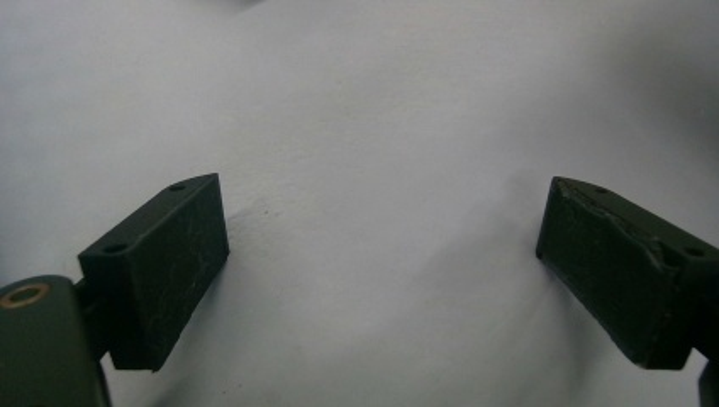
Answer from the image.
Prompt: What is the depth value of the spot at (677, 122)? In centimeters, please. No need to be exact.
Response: 12 centimeters.

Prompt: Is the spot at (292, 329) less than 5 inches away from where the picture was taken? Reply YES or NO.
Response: YES.

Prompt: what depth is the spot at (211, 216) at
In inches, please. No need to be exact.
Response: 3 inches.

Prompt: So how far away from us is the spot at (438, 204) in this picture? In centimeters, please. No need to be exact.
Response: 11 centimeters.

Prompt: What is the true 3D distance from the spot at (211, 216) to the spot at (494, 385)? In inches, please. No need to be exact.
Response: 3 inches.

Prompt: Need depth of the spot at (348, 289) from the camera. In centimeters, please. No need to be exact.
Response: 10 centimeters.

